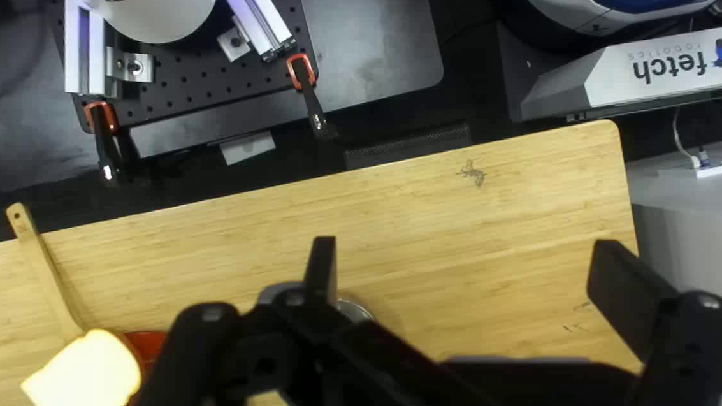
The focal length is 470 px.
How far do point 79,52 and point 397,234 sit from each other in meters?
0.431

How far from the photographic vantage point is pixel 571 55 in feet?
4.452

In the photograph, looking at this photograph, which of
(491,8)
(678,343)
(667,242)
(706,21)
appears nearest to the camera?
(678,343)

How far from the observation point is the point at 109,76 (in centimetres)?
56.1

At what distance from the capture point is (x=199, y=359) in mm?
94

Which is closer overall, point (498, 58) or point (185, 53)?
point (185, 53)

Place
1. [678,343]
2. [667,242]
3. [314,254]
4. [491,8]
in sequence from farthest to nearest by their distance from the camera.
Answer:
[491,8] > [667,242] > [314,254] > [678,343]

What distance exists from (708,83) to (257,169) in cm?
115.3

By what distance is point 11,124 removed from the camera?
1.989ft

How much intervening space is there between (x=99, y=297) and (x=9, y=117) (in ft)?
0.825

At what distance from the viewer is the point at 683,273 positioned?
84.1 cm

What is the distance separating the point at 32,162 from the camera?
612 millimetres

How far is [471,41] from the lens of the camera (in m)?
1.401

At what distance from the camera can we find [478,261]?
0.608 meters

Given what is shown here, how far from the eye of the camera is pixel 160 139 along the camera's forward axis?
59.7cm

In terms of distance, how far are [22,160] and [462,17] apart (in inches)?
46.90

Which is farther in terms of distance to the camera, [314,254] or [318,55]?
[318,55]

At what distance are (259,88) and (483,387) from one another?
0.547 meters

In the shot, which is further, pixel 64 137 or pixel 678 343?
pixel 64 137

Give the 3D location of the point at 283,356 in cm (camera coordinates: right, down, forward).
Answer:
(-1.9, 3.7, 11.5)

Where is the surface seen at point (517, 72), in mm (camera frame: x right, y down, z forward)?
(476, -398, 1403)

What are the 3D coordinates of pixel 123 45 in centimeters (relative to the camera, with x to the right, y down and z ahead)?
(-28.8, -19.2, 58.1)

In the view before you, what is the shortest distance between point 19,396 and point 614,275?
0.773m
